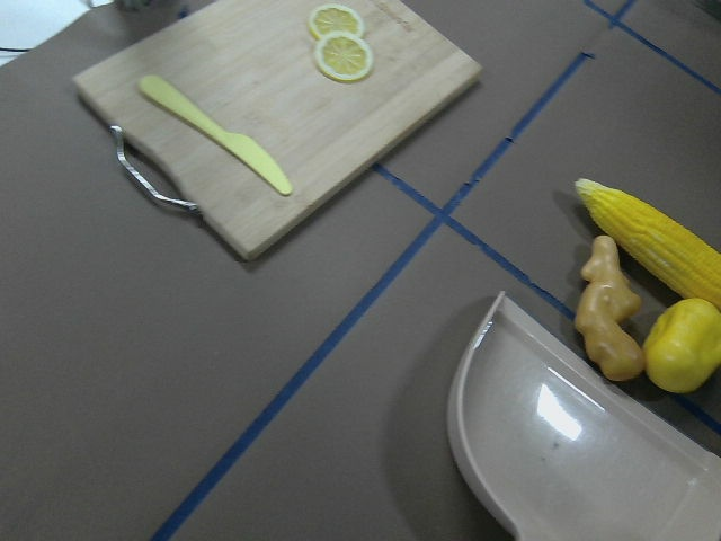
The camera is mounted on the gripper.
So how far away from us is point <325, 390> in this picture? About 40.6 cm.
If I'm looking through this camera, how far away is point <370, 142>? Somewhere near 49.4 cm.
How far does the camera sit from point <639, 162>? Around 56.2 cm.
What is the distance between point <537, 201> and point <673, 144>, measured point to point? The distance is about 19.8 cm.
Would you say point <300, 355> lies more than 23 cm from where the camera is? yes
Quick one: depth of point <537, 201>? Maybe 51.8 cm.
